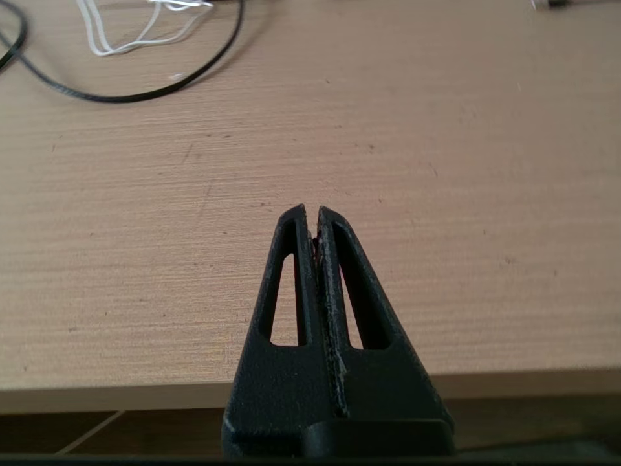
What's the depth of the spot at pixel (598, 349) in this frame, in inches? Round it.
Somewhere near 9 in.
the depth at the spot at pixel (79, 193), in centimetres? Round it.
Roughly 27 cm from the viewpoint.
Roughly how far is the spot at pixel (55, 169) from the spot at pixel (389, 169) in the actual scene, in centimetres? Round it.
~23 cm
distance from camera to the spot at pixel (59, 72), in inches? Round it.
Approximately 14 in.
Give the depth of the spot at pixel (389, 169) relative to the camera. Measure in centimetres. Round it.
I'd estimate 29 cm.
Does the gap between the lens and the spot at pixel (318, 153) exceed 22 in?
nope
